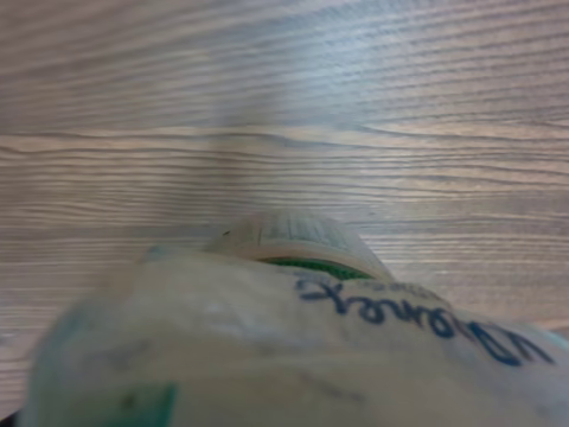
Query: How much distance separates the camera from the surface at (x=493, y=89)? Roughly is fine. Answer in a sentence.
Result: It's about 276 mm away.
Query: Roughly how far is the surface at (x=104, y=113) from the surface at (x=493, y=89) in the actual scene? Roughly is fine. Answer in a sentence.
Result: It comes to 281 mm.
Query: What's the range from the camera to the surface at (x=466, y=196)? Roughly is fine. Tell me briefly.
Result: 294 mm or so.
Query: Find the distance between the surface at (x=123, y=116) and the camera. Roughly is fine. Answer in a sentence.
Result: The surface at (x=123, y=116) sits about 276 mm away.
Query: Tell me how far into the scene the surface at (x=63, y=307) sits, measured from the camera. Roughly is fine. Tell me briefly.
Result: Somewhere near 311 mm.
